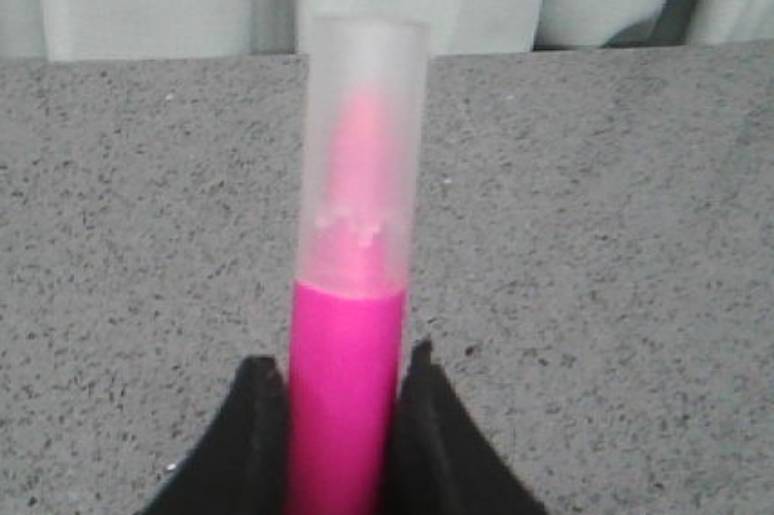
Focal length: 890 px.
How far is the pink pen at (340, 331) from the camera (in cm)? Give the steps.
True size ≈ 1.2 cm
Endpoints: (292, 328), (400, 336)
Size in the image = √((400 - 292)² + (336 - 328)²) = 108 px
Distance from the camera = focal length · true size / size in the image = 890 · 1.2 / 108 = 9.9 cm
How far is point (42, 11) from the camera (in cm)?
36.7
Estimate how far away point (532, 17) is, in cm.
45.1
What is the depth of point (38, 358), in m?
0.28
